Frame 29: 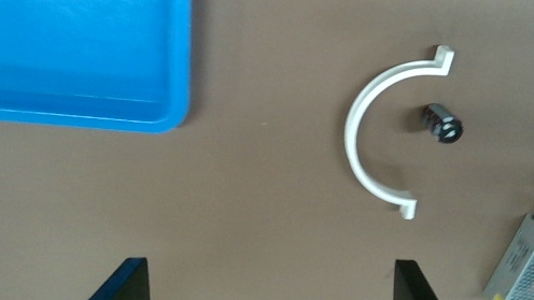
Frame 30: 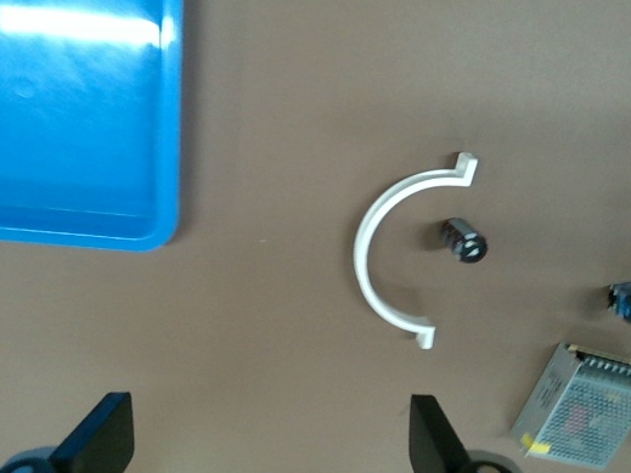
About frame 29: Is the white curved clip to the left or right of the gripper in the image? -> right
